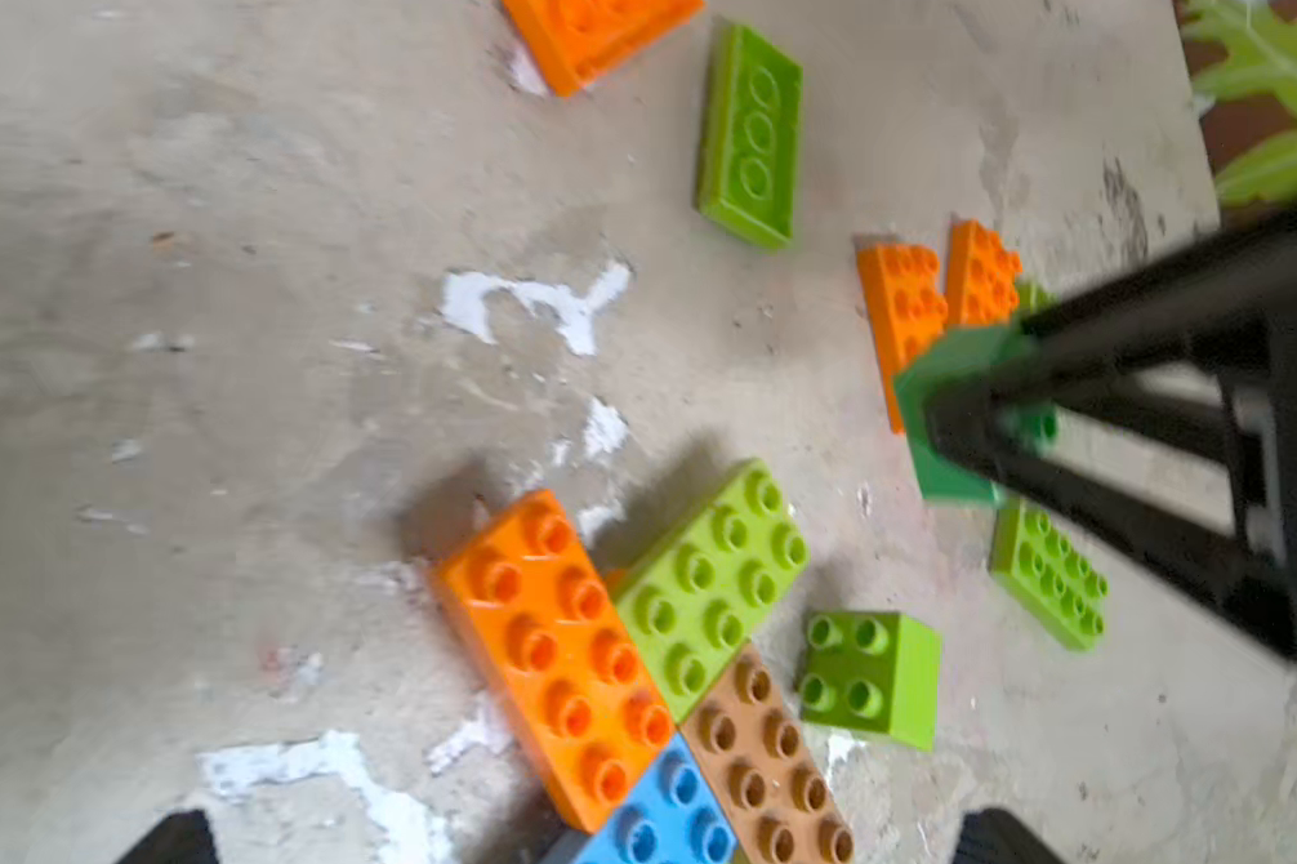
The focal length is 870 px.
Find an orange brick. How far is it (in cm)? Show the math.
Position in the image: (525, 597)
Edges: (486, 529), (632, 787)
Size in pixels = sqrt((632 - 486)**2 + (787 - 529)**2) = 296 px
Real size ~ 6.3 cm
Depth = focal length * real size / size in pixels = 870 * 6.3 / 296 = 18.5 cm
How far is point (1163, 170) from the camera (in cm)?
52.6
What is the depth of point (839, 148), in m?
0.322
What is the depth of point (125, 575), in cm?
16.0
